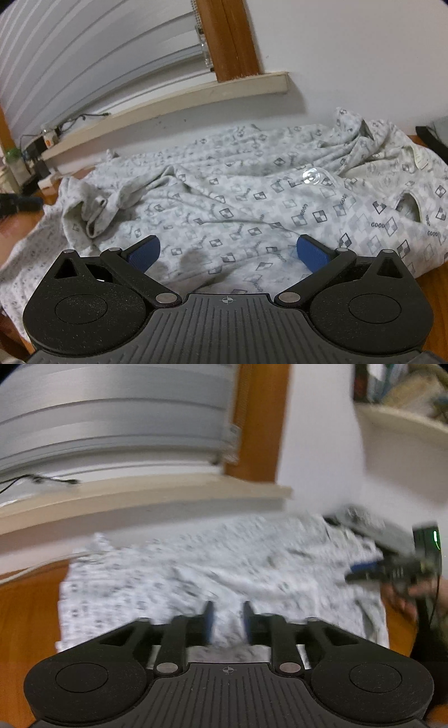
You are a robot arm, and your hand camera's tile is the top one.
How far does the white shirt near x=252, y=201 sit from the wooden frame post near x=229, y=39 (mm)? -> 253
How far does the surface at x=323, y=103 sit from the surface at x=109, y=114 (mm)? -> 528
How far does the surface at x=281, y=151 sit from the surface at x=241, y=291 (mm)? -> 173
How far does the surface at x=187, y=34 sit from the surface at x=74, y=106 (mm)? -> 446
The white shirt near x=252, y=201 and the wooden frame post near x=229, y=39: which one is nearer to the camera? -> white shirt
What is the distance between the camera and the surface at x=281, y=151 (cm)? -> 24.7
